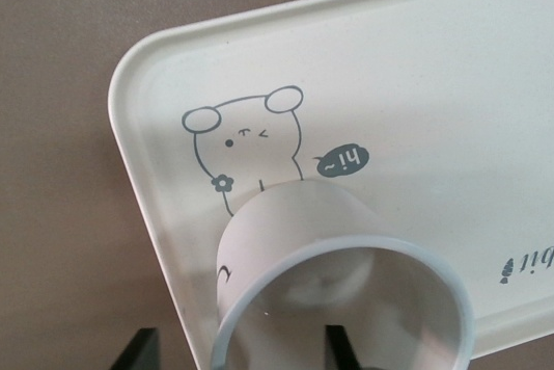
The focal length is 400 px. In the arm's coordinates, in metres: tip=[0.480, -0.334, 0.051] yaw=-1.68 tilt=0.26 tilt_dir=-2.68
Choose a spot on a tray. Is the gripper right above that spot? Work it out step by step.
Tray: at (171, 282)
Going straight down, the gripper lands at: (242, 345)
Offset right in the image ~ -0.032 m
Offset up in the image ~ 0.004 m
Image right, in the arm's axes = (cos(yaw), sin(yaw)) = (cos(-1.68), sin(-1.68)) = (-0.109, -0.994)
Image up, in the arm's axes = (-sin(yaw), cos(yaw)) = (0.994, -0.109)
Move = offset right * image right + offset up * image up = -0.032 * (-0.109, -0.994) + 0.004 * (0.994, -0.109) = (0.007, 0.031) m
New position = tip + move = (0.480, -0.334) + (0.007, 0.031) = (0.487, -0.303) m
Length of the move = sqrt(0.007**2 + 0.031**2) = 0.032 m
Lined up (within 0.02 m)? 0.032 >= 0.02, so no
